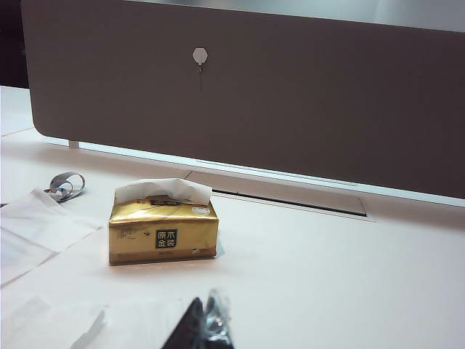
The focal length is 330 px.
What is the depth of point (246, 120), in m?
0.721
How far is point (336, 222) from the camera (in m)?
0.582
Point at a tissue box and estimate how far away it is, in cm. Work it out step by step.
Pixel: (158, 228)
Opposite edges: (109, 232), (218, 224)
Size in pixels = √((218 - 109)² + (232 - 224)²) = 109 px
True size ≈ 13.2 cm
Distance = focal length · true size / size in pixels = 330 · 13.2 / 109 = 40.0 cm
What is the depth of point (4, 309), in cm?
32.5
